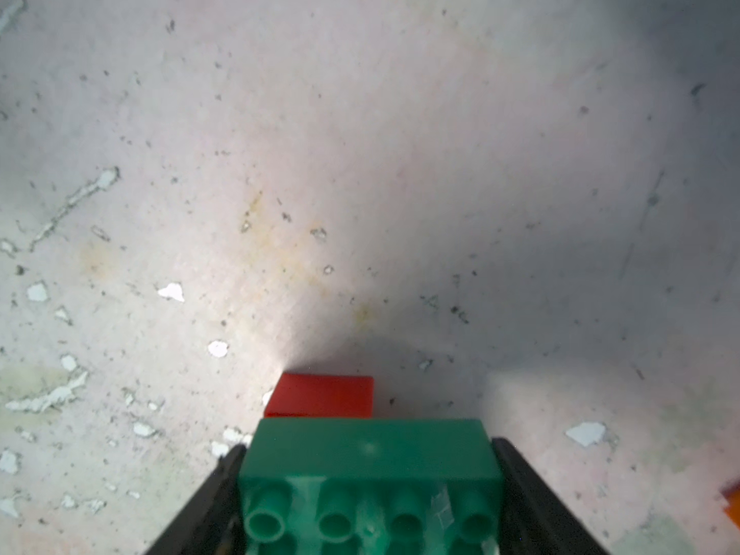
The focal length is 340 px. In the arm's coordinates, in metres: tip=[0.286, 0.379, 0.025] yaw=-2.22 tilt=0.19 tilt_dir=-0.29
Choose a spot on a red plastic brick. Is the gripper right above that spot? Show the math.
Red plastic brick: at (322, 395)
Where the gripper would land: (363, 454)
Error right in the image: about -0.013 m
Error up in the image: about 0.010 m
Image right, in the arm's axes = (cos(yaw), sin(yaw)) = (cos(-2.22), sin(-2.22)) = (-0.605, -0.797)
Image up, in the arm's axes = (-sin(yaw), cos(yaw)) = (0.797, -0.605)
Move = error right * image right + error up * image up = -0.013 * (-0.605, -0.797) + 0.010 * (0.797, -0.605) = (0.016, 0.004) m
Target = tip + move = (0.286, 0.379) + (0.016, 0.004) = (0.302, 0.383) m
Distance to move = sqrt(0.016^2 + 0.004^2) = 0.016 m
Lined up (within 0.02 m)? 0.016 < 0.02, so yes
